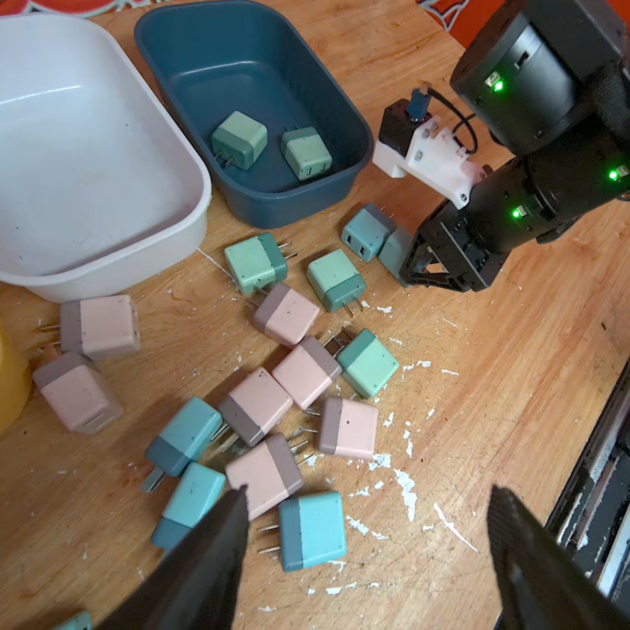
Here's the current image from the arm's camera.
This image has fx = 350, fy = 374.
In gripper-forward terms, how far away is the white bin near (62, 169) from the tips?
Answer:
28.4 cm
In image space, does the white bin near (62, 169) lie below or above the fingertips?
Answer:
above
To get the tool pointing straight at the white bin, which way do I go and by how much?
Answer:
28.0 cm left, 4.5 cm up
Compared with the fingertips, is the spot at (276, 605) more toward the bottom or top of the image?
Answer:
bottom
